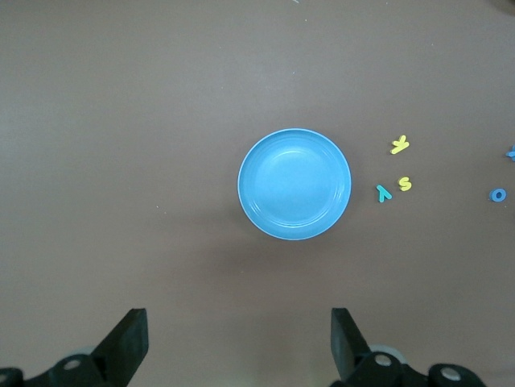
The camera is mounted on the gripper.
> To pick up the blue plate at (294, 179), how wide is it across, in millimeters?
196 mm.
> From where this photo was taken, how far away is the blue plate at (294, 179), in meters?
0.561 m.
